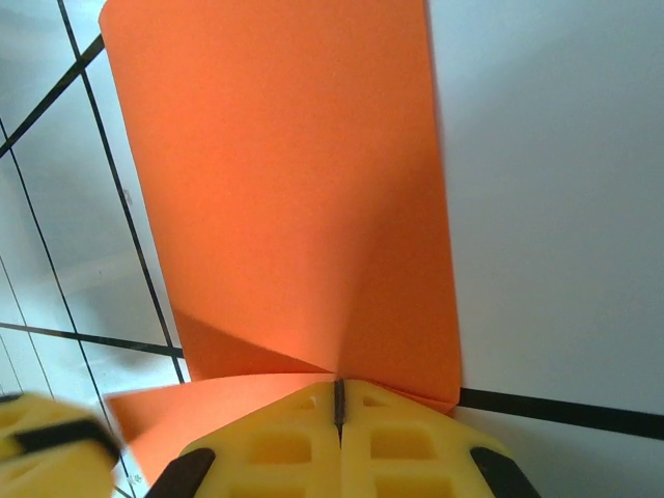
(1) Which of these two is further from the camera: the spot at (560,378), the spot at (324,350)? Answer in a sentence.
Solution: When the spot at (560,378) and the spot at (324,350) are compared by camera distance, the farther is the spot at (324,350).
(2) Please report how much more distance separates the camera from the spot at (70,453) than from the spot at (241,452). Answer in mm. Answer in a sentence.
Solution: The difference in camera distance, the spot at (70,453) minus the spot at (241,452), is 37 millimetres.
(3) From where this photo was taken, how far away is the spot at (507,369)? Answer in mm. Answer in a sentence.
Solution: The range from the camera to the spot at (507,369) is 69 millimetres.
(4) Which is nearer to us in this shot, the spot at (431,37) or the spot at (236,198)? Answer in a sentence.
Solution: Comparing the spot at (431,37) with the spot at (236,198), the nearer to the camera is the spot at (431,37).
